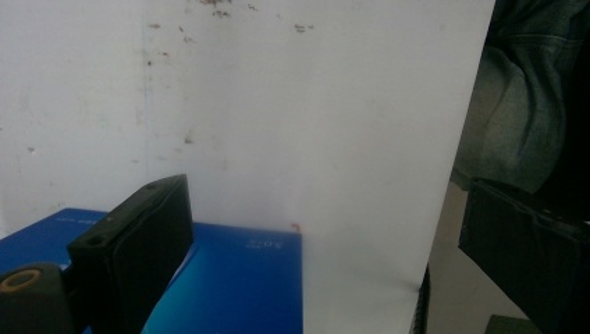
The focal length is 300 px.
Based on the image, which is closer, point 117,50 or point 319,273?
point 117,50

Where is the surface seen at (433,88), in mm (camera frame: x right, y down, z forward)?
(126, -72, 274)

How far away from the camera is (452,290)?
110.5 cm

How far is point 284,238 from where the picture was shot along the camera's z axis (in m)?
0.300

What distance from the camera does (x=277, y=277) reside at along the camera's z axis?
0.801 ft

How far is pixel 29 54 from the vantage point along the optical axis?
26.7cm

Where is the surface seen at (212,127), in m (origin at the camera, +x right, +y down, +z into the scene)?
(-0.078, -0.038, 0.285)

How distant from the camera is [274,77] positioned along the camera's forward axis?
27.2cm

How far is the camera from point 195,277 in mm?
236

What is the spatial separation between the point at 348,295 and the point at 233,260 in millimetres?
151

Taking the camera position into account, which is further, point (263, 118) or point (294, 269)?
point (263, 118)

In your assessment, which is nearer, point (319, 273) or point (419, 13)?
point (419, 13)

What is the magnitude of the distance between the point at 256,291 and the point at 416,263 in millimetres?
189

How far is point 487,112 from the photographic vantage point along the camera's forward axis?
1.242 ft

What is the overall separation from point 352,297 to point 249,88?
9.83 inches

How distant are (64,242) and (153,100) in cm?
14.1

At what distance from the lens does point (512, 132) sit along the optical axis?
0.373m

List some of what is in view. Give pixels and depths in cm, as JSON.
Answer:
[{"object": "box", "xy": [230, 285], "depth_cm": 23.1}]
